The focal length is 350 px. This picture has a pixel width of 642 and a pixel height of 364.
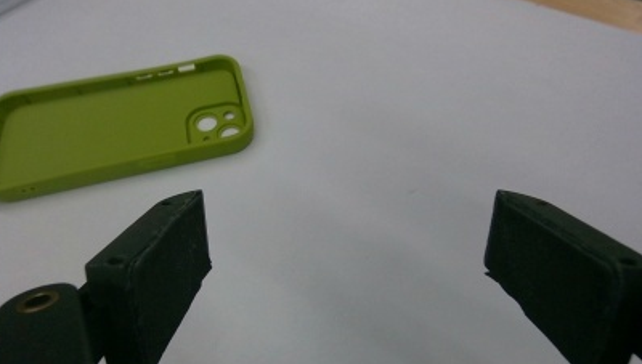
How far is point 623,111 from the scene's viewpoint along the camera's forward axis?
23.0 centimetres

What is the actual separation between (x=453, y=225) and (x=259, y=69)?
165 mm

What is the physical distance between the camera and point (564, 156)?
210 millimetres

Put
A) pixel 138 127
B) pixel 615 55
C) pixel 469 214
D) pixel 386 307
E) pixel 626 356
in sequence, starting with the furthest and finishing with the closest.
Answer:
pixel 615 55 > pixel 138 127 > pixel 469 214 > pixel 386 307 > pixel 626 356

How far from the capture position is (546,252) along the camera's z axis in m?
0.077

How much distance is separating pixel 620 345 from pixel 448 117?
17.8cm

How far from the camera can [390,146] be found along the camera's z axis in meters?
0.212

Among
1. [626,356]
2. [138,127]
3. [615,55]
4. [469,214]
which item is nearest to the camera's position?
[626,356]

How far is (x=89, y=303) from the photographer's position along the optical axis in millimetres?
63

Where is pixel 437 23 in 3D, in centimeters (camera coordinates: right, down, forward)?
(9.2, -12.6, 27.7)

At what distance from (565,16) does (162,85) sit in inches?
12.44

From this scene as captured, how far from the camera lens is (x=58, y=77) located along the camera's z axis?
240 mm

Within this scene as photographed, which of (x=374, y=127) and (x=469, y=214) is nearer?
(x=469, y=214)

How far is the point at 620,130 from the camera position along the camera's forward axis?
0.221m

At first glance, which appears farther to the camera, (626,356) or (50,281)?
(50,281)

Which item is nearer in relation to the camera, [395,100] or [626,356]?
[626,356]

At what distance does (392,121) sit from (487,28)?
0.129m

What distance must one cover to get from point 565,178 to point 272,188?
0.554 ft

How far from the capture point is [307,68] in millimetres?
248

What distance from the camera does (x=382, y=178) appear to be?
0.657 feet

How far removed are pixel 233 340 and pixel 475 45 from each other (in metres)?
0.258

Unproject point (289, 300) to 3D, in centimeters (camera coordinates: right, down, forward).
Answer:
(-1.5, 5.6, 16.4)

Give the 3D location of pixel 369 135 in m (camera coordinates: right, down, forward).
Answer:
(0.030, -0.029, 0.217)
